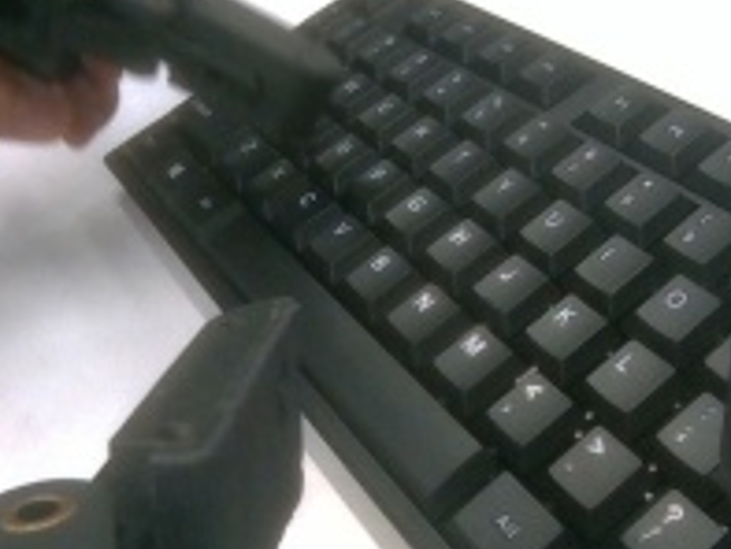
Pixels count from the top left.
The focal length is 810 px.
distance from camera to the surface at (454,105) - 237 mm
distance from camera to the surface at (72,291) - 270 mm
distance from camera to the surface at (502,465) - 162 mm
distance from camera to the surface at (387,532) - 177 mm
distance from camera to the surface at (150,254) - 270 mm
